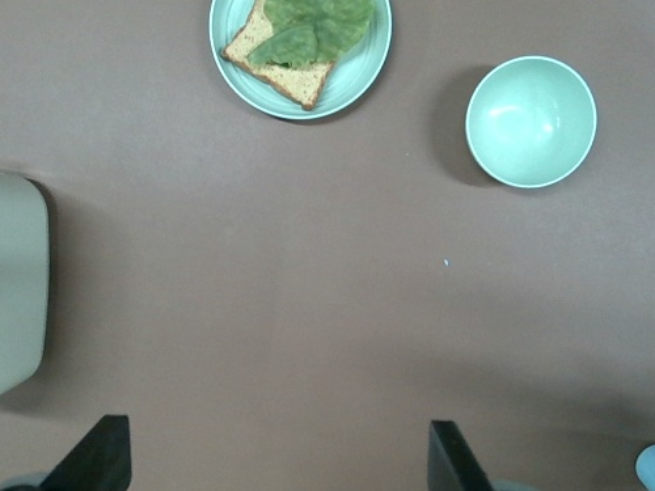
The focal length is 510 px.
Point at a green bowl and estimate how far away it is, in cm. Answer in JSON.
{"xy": [531, 119], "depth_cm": 56.3}
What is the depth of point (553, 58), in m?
0.568
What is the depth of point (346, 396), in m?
0.617
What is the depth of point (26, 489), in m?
0.111
